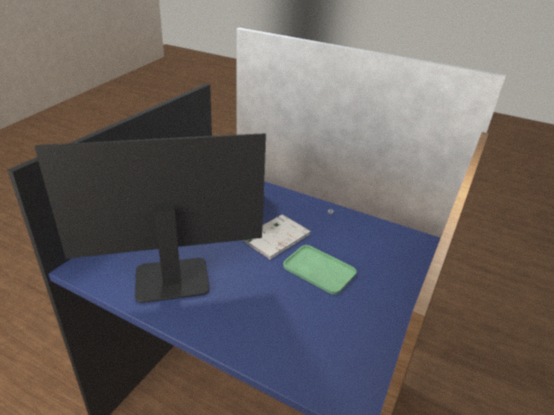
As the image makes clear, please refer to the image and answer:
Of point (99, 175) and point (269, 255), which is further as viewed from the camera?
point (269, 255)

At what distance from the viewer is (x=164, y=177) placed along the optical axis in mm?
1174

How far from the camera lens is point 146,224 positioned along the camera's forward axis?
1.241 m

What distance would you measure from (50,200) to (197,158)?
39.0 cm

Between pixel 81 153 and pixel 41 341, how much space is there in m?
1.554

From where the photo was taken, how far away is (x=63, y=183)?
111.8cm

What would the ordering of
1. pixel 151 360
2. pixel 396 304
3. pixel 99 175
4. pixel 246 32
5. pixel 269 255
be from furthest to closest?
1. pixel 151 360
2. pixel 246 32
3. pixel 269 255
4. pixel 396 304
5. pixel 99 175

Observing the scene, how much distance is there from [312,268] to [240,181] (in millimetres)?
416

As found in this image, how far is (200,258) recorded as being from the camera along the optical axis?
4.787 ft

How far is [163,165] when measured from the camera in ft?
3.784

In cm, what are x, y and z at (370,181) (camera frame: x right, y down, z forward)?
(41.0, -11.6, 194.5)

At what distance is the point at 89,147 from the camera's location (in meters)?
1.081

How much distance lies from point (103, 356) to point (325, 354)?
101.6cm

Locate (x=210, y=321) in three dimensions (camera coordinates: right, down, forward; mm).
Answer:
(-188, 322, 1251)

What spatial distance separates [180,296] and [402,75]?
1.135 metres

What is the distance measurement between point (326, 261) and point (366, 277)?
141 mm

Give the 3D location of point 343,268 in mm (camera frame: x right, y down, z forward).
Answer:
(219, 202, 1462)

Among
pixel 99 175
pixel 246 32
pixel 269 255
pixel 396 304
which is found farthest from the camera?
pixel 246 32

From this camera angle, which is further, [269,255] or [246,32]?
[246,32]

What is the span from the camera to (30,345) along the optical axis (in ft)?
7.183

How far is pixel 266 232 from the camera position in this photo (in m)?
1.590

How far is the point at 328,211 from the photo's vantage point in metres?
1.727

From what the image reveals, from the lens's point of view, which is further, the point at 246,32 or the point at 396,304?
the point at 246,32
